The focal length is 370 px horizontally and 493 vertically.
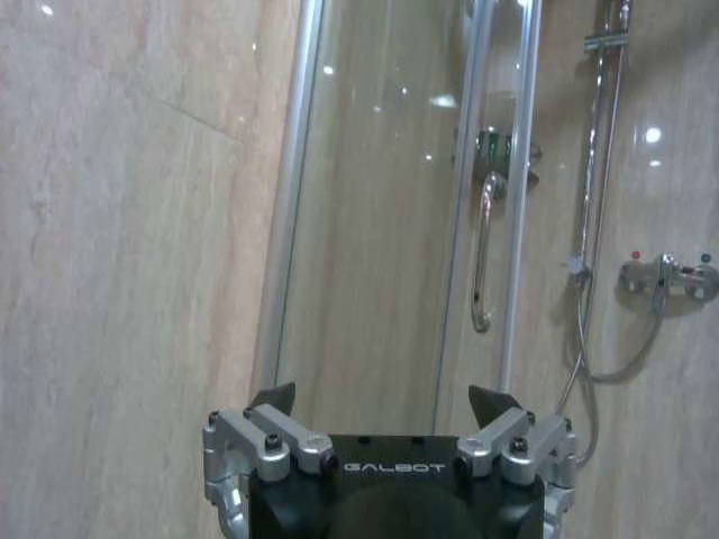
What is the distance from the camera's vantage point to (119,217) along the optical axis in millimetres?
537

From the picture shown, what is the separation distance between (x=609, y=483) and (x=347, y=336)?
0.840 meters

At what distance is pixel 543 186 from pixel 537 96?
23.5 cm

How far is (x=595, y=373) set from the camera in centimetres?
102.8

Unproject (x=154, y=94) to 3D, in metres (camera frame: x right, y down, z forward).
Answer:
(-0.320, -0.208, 0.562)

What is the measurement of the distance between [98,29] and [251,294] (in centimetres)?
37.6

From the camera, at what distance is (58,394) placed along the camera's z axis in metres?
0.497

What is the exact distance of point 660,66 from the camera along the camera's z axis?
104.5 cm

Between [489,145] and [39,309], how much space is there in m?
0.615

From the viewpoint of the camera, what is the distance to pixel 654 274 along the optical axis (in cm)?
92.9

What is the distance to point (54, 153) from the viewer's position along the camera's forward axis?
481mm

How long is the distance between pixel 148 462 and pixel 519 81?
69.6 centimetres

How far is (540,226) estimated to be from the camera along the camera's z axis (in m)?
1.182

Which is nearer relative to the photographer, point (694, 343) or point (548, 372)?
point (694, 343)

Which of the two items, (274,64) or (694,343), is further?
(694,343)

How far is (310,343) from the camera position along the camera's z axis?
668 mm

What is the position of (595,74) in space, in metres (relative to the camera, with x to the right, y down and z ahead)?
(0.730, -0.469, 1.137)

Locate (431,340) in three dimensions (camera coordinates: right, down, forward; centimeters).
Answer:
(9.5, 6.8, 50.4)

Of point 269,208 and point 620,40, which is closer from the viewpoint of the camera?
point 269,208

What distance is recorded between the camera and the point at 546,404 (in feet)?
3.359

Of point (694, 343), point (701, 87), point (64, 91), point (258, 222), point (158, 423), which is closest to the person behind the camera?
point (64, 91)

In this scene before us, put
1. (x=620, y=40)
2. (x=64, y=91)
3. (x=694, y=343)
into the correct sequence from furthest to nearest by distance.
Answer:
(x=620, y=40)
(x=694, y=343)
(x=64, y=91)

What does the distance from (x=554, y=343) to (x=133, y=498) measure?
1086mm
